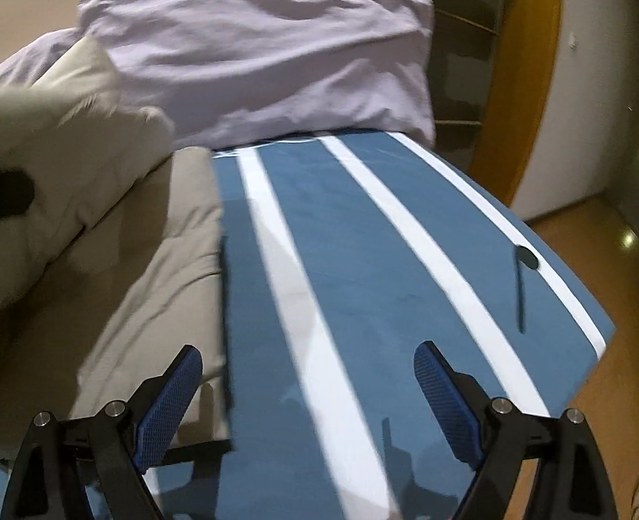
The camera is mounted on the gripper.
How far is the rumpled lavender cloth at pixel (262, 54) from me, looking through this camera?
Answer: 0.346 m.
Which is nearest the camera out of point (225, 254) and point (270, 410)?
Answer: Point (270, 410).
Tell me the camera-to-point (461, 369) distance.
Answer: 0.173 m.
